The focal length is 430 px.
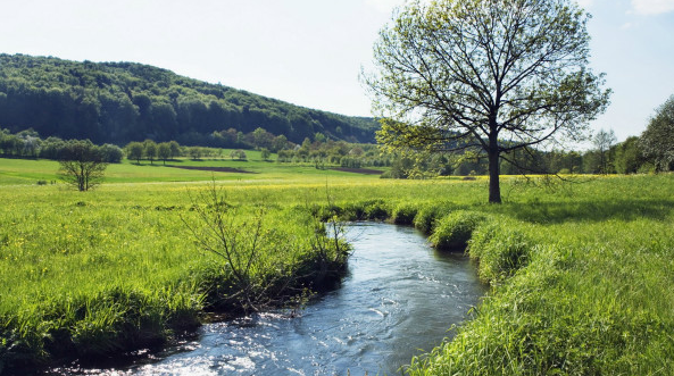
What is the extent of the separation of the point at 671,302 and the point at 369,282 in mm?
6982

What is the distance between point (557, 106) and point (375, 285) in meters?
13.8

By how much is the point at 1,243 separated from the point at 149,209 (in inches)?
443

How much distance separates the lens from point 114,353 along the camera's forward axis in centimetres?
749

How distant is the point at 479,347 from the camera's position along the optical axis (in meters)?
5.72

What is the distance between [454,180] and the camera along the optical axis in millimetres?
50883

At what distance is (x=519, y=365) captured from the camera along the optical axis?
514 cm

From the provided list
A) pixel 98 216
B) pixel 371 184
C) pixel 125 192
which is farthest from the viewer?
pixel 371 184

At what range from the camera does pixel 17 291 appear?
794 centimetres

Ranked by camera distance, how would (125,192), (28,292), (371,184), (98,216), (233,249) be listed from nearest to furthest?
(28,292) → (233,249) → (98,216) → (125,192) → (371,184)

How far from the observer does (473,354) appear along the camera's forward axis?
5388 mm

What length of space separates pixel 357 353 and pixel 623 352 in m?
3.95

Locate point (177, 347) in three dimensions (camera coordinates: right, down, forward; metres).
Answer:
(-2.90, 2.91, 7.90)

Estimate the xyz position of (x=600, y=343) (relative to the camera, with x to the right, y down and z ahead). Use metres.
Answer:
(3.36, 1.98, 5.44)

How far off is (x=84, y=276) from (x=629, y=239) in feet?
42.0

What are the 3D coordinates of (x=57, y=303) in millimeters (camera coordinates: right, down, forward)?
(-4895, 2029, 7586)

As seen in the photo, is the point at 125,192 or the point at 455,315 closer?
the point at 455,315

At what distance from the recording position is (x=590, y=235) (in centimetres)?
1172

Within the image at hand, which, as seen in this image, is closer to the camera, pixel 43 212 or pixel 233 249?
pixel 233 249

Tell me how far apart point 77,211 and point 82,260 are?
1114 cm

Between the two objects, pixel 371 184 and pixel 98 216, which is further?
pixel 371 184

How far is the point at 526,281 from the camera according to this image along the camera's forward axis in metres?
8.21

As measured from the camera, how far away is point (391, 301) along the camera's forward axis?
33.3ft
